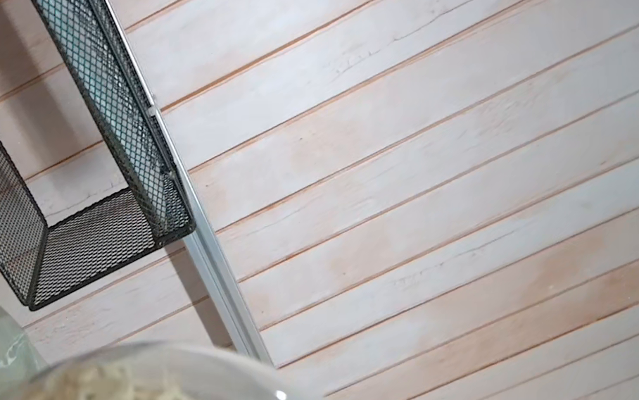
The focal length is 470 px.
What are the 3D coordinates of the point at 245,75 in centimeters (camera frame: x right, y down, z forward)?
(-6.8, -10.6, 43.2)

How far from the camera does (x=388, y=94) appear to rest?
50.0 cm

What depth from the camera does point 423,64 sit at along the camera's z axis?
502 millimetres

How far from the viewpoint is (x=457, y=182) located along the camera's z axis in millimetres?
579

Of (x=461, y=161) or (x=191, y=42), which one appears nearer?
(x=191, y=42)

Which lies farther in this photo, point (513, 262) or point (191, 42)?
point (513, 262)

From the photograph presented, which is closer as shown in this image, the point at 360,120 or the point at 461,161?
the point at 360,120

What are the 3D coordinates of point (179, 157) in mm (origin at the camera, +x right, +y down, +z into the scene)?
(-126, -36, 412)

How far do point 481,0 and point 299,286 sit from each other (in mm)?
316

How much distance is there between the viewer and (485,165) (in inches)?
22.97

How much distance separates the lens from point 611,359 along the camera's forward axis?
2.606ft

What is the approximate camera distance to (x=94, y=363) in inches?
3.48

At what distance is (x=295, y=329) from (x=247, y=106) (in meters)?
0.265

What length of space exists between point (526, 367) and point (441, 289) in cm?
19.7

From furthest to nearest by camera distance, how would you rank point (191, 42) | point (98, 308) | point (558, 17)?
point (558, 17)
point (98, 308)
point (191, 42)

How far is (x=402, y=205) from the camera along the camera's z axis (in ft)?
1.852

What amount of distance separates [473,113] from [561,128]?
10.7 cm

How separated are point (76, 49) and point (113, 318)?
1.078ft

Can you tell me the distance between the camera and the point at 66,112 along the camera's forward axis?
375mm

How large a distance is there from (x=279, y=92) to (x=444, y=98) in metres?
0.170

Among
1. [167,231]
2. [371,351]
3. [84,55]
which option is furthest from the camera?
[371,351]

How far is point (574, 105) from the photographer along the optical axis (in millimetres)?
592

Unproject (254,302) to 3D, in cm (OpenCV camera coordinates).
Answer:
(-7.5, 10.9, 54.1)
